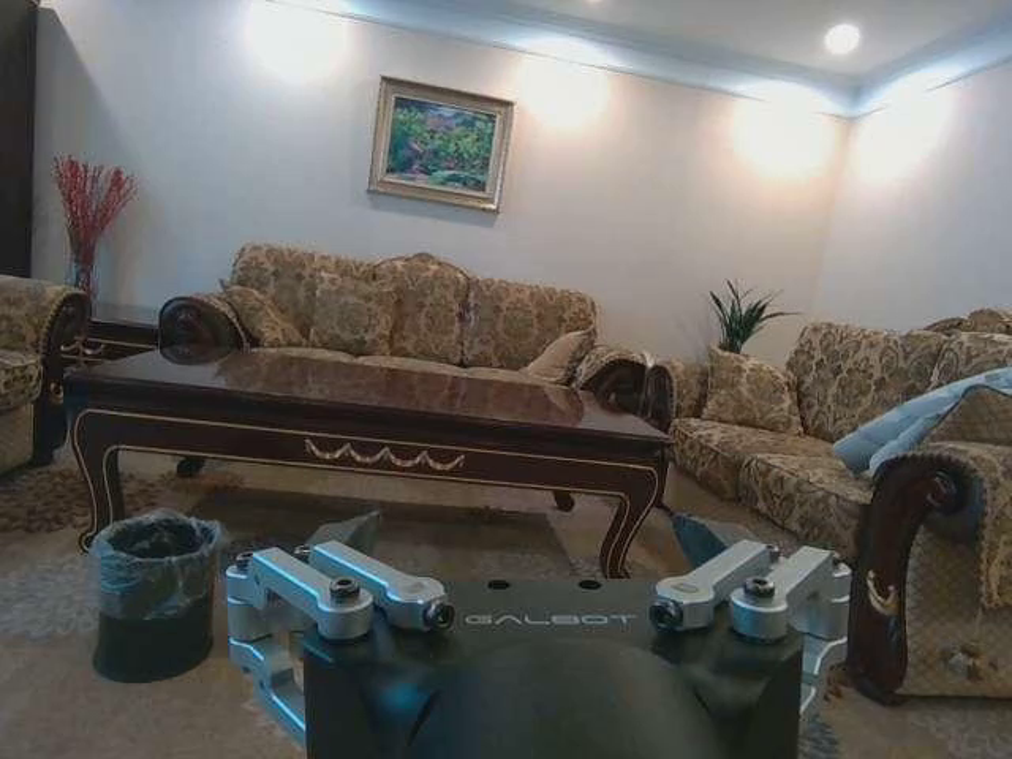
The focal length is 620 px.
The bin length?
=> I'd say 0.35 metres.
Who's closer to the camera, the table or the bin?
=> The bin is nearer.
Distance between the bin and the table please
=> Just about 0.70 metres.
